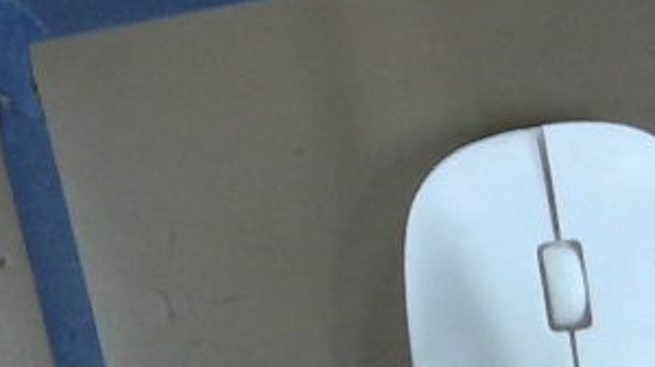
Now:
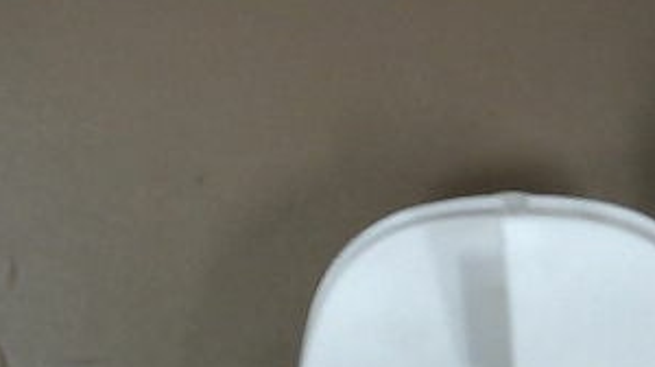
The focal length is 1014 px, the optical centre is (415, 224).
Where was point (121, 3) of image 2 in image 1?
[228, 30]
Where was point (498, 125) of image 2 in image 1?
[511, 80]
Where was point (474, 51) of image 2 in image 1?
[486, 29]
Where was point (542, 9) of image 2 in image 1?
out of view
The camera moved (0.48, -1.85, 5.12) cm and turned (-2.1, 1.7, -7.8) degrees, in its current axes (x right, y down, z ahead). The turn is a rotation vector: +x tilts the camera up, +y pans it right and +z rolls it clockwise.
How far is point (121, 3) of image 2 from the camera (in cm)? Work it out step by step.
Same point in image 1: (228, 30)
Lens distortion: small
With the camera's turn undone = (228, 30) rotated by (2.1, -1.7, 7.8) degrees = (226, -36)
Parallax in x = 226 − 121 = 105 px
Pixels from centre = 226 − 415 = -189 px
Depth = (focal length × move right − pixels from centre × move ahead) ÷ parallax = (1014 × 0.48 − (-189) × 5.12) ÷ 105 = (486.72 − (-967.68)) ÷ 105 = 1454.4 ÷ 105 = 13.9 cm
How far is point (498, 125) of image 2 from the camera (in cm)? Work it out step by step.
Same point in image 1: (511, 80)
Lens distortion: small
With the camera's turn undone = (511, 80) rotated by (2.1, -1.7, 7.8) degrees = (502, 55)
Parallax in y = 55 − 125 = -70 px
Pixels from centre = 55 − 224 = -169 px
Depth = (focal length × move down − pixels from centre × move ahead) ÷ parallax = (1014 × (-1.85) − (-169) × 5.12) ÷ (-70) = (-1875.9 − (-865.28)) ÷ (-70) = -1010.62 ÷ (-70) = 14.4 cm
